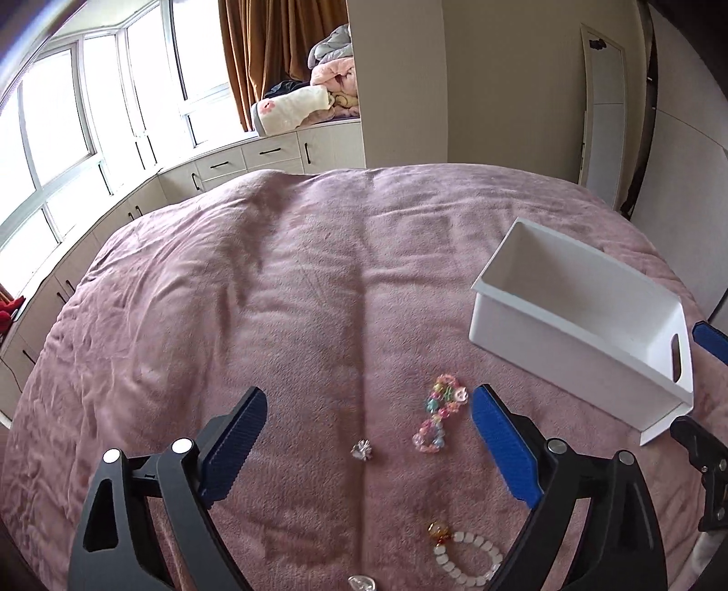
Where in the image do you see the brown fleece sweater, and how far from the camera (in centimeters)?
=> not visible
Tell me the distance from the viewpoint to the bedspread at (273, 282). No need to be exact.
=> 39 cm
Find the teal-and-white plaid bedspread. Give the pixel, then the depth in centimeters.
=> teal-and-white plaid bedspread not visible
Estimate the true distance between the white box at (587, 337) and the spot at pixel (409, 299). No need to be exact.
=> 23 cm
